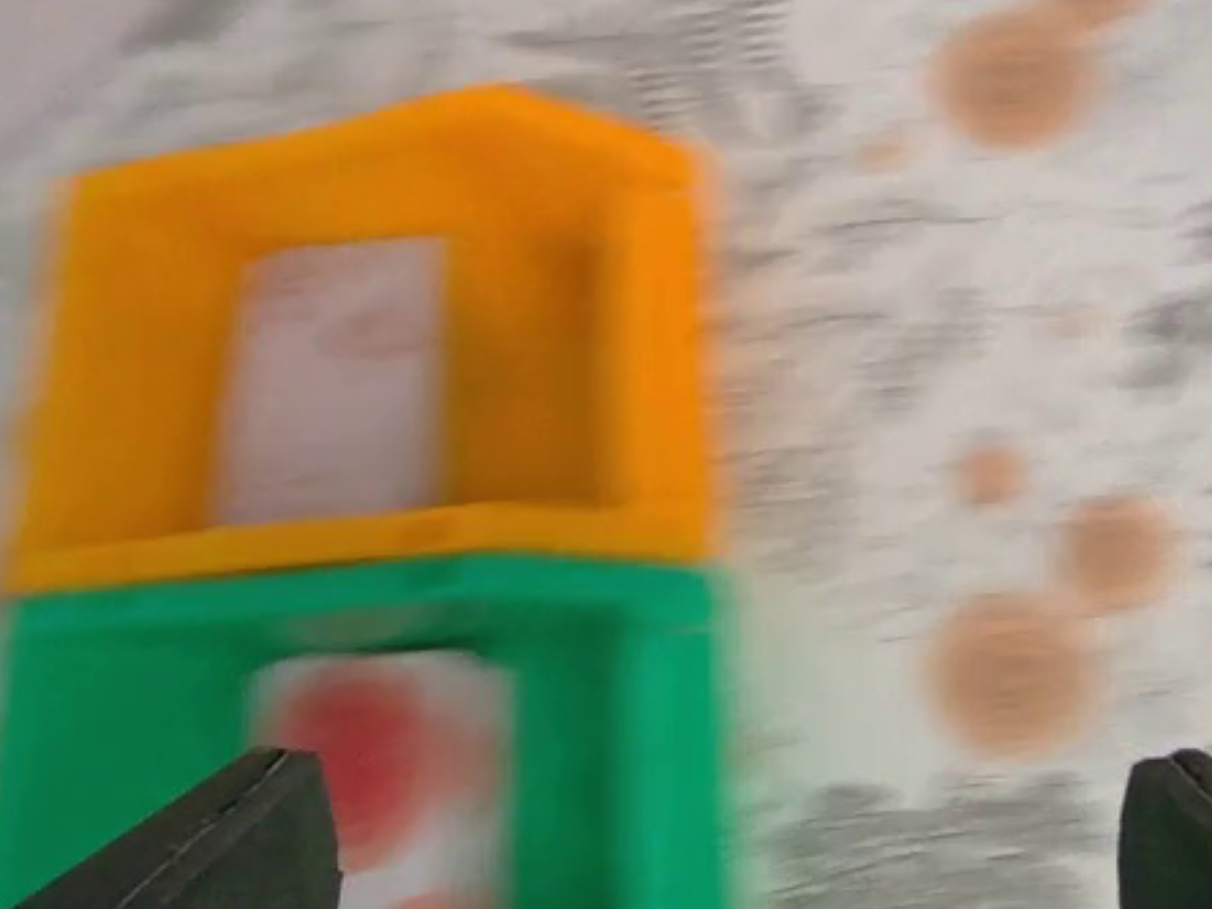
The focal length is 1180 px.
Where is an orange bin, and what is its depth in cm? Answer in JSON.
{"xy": [546, 189], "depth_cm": 33.7}
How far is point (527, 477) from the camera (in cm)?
35.4
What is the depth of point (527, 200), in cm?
34.3
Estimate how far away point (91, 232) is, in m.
0.33
